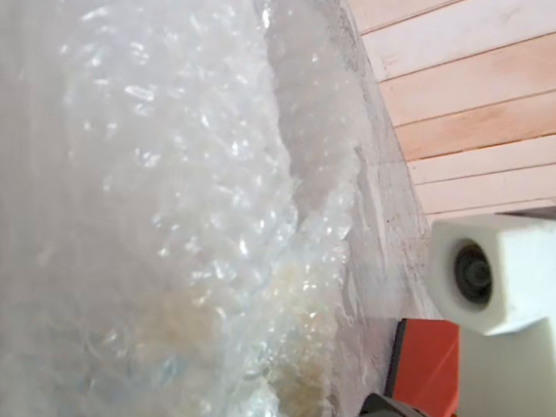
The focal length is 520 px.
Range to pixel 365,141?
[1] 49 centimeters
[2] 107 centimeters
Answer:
[1] 49 centimeters
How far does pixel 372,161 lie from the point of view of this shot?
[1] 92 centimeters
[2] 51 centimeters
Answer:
[2] 51 centimeters
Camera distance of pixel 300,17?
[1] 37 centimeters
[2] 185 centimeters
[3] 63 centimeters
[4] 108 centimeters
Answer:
[1] 37 centimeters
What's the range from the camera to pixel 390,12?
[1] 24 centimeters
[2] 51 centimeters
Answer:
[2] 51 centimeters
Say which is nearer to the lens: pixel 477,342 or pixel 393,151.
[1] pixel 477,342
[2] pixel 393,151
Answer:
[1] pixel 477,342
